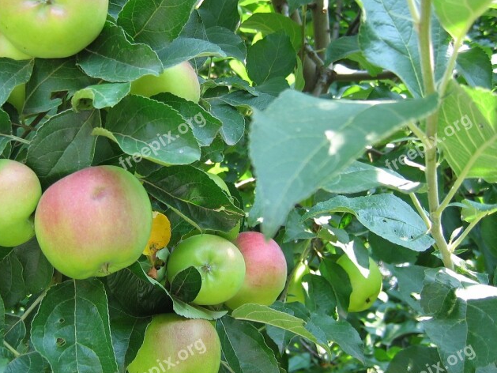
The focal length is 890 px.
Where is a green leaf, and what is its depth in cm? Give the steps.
Location: (316, 144)
Endpoints: (256, 177), (431, 96)
Size in pixels = sqrt((431 - 256)^2 + (177 - 96)^2) = 193 px
True size: about 8.5 cm
Depth = focal length * true size / size in pixels = 890 * 8.5 / 193 = 39.2 cm
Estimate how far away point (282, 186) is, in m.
0.38
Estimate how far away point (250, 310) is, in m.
0.62
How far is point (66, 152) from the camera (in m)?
0.55
